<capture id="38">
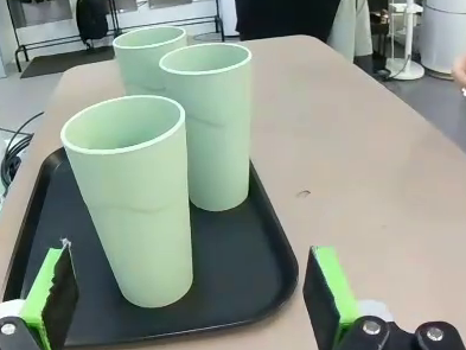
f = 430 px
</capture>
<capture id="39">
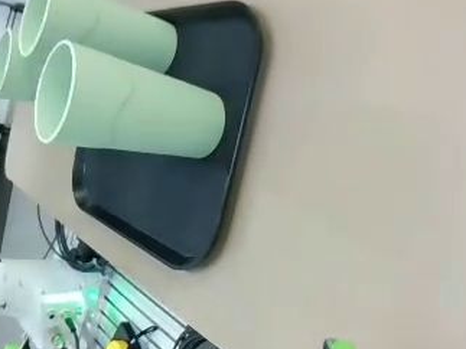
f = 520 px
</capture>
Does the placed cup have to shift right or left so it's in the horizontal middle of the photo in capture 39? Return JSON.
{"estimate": "right"}
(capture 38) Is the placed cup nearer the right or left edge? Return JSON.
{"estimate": "left"}
